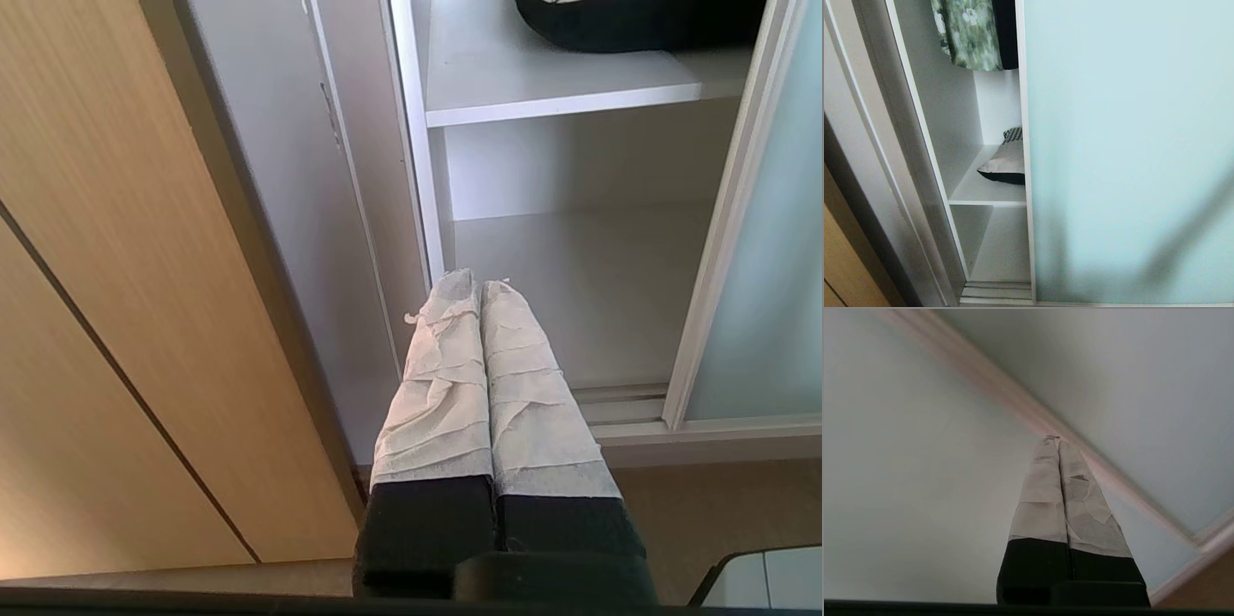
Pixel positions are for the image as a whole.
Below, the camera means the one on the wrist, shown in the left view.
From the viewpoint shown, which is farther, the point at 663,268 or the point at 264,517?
the point at 663,268

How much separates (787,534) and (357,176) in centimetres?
72.8

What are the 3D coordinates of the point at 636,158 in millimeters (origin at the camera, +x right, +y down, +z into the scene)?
(434, -288, 1063)

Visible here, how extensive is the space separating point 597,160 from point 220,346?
0.833 meters

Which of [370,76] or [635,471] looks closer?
[370,76]

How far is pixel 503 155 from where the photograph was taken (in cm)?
108.3

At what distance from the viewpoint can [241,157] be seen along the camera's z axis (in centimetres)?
49.2

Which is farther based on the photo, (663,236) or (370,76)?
(663,236)

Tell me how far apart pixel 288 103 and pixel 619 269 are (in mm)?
738

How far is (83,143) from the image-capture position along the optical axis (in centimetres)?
39.3

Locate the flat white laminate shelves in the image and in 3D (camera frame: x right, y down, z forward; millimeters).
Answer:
[558,91], at (157, -231, 591)

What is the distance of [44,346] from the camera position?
1.728 feet

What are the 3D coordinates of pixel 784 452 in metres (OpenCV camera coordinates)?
(0.564, 0.219, 0.819)

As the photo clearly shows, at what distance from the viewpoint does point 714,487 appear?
0.788 metres

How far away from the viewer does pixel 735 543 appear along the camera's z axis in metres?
0.727

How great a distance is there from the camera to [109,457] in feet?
2.120

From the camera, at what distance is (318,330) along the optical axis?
0.659m

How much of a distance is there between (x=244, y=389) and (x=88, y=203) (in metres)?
0.227
